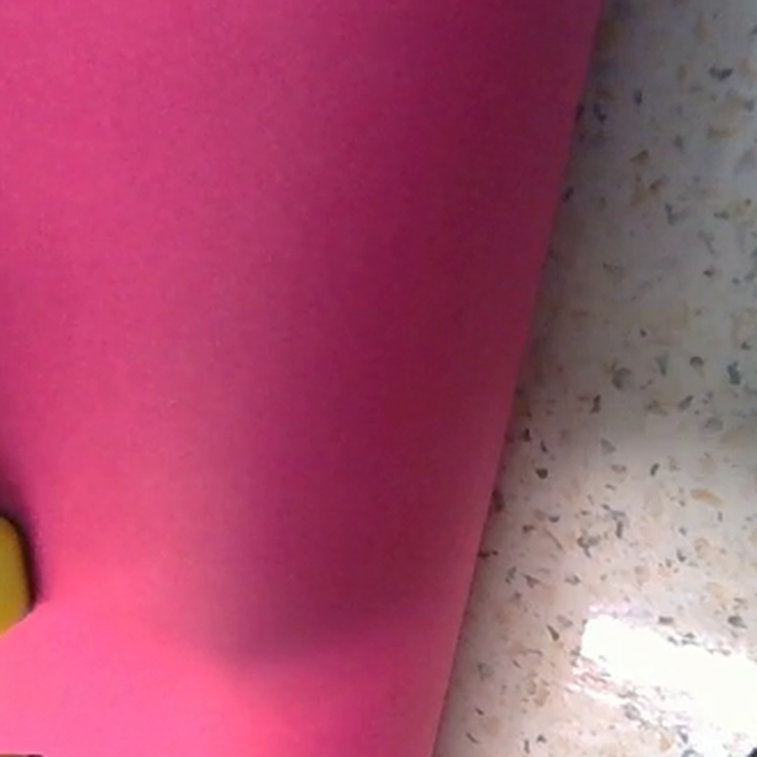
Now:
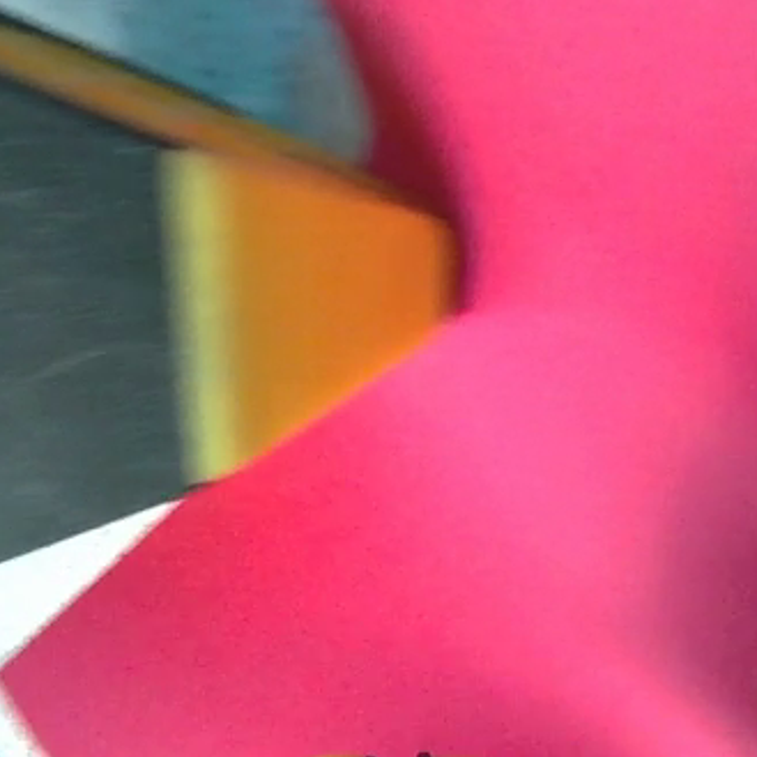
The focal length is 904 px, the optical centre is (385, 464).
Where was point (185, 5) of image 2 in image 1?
hidden
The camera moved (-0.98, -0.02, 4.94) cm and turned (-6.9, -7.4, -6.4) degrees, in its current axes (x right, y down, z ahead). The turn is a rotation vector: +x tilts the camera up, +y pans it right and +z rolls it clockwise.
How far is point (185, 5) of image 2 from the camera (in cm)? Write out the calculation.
Same point in image 1: hidden, so can't triangulate
Depth by eye ≈ 15.0 cm
